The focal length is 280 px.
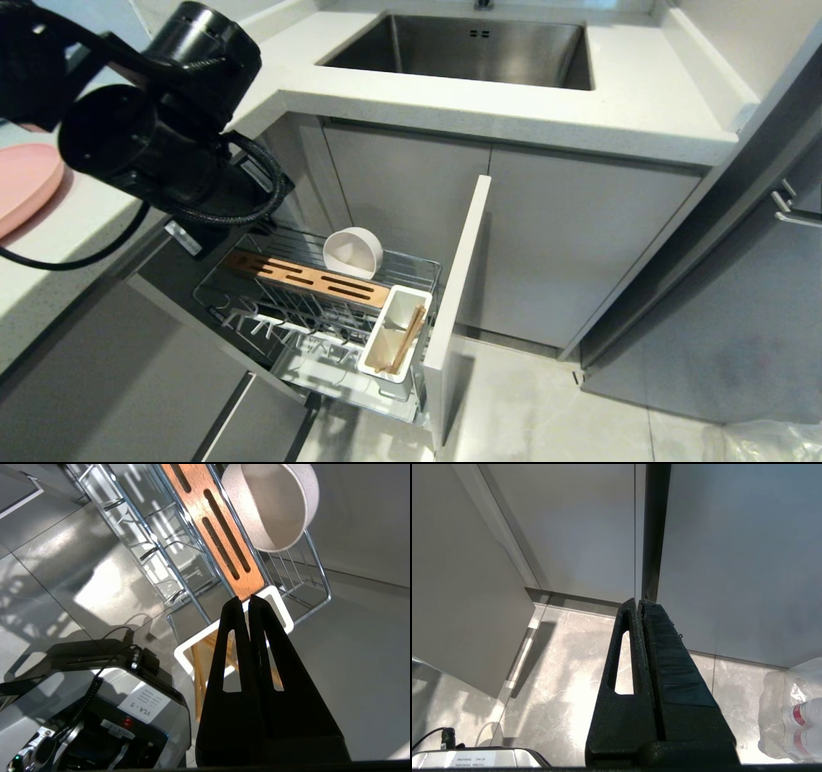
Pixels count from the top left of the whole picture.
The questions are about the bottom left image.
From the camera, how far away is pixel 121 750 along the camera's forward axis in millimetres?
816

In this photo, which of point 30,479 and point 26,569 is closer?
point 30,479

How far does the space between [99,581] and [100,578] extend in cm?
1.3

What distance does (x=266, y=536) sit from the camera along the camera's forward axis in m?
0.384

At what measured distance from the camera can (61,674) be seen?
2.304 feet

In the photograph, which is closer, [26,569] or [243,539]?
[243,539]

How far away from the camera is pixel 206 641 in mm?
417

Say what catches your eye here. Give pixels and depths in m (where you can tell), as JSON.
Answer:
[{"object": "caddy", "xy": [183, 652], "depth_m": 0.386}, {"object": "bowl", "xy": [271, 504]}]

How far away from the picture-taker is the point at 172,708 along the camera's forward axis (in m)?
0.775

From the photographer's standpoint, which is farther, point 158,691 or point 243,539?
point 158,691

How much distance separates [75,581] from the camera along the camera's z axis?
32.71 inches

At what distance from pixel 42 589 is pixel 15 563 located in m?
0.091

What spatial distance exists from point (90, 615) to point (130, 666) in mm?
251

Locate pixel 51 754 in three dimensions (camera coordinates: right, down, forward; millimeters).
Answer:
(-422, 375, 783)

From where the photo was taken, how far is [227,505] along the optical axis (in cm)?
35.7

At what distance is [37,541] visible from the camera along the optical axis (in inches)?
30.67

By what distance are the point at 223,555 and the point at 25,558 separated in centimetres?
67.3

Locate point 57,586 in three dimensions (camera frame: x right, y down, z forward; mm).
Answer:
(-431, -90, 837)
